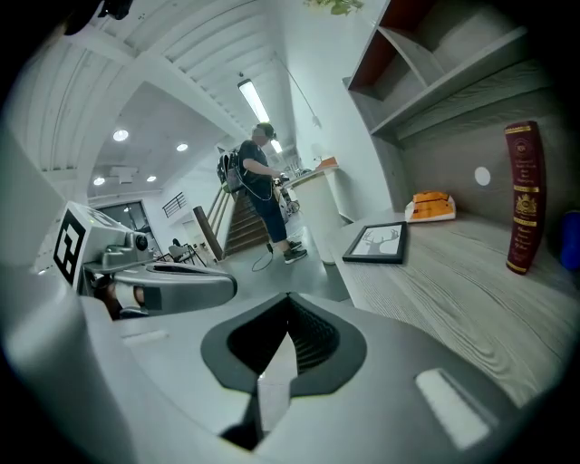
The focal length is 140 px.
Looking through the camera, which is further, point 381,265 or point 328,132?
point 328,132

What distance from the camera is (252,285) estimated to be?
133.3 cm

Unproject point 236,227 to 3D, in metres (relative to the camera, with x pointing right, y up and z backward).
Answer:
(-1.330, 0.043, -3.269)

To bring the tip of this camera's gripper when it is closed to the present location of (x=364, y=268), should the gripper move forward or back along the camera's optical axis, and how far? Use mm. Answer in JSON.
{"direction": "forward", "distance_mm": 186}

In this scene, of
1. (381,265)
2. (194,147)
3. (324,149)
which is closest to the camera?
(381,265)

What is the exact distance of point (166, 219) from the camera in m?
4.638

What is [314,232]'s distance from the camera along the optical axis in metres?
1.102

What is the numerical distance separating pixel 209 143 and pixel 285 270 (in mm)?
4398

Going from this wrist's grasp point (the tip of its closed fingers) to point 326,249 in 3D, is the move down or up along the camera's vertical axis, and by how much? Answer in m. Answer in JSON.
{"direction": "down", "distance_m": 0.110}

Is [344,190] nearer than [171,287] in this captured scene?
No

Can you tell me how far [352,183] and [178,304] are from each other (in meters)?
1.329

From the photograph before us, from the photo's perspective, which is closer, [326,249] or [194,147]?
[326,249]

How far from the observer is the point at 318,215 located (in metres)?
1.011

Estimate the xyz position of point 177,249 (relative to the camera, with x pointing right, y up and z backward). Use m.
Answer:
(-2.486, -0.440, -2.487)

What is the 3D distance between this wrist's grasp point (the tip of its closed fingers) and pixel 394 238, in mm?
363

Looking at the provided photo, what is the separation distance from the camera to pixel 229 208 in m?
3.701

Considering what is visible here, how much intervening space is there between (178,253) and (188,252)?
23.2 cm

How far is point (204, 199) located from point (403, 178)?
3.671 meters

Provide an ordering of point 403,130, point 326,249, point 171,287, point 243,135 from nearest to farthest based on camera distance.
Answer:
point 171,287 < point 403,130 < point 326,249 < point 243,135

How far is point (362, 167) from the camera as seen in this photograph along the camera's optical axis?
847mm

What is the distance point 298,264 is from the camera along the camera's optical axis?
4.504 ft

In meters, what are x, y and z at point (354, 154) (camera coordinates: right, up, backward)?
(0.468, 0.548, -0.871)

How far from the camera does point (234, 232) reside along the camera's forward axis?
3216 mm

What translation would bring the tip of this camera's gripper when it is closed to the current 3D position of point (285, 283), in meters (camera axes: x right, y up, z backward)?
(-0.041, -0.418, -1.048)

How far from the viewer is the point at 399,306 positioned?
6.54 inches

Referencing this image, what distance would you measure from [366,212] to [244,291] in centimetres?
140.0

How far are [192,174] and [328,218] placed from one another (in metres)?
3.687
